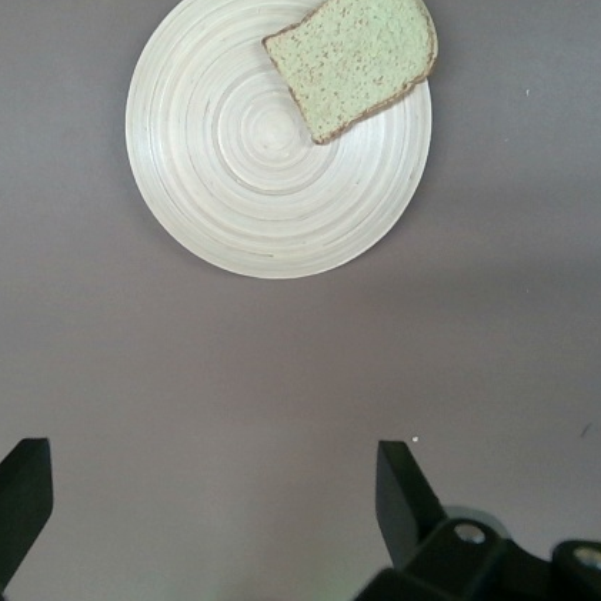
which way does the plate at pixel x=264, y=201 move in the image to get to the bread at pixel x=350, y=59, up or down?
up
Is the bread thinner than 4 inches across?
no
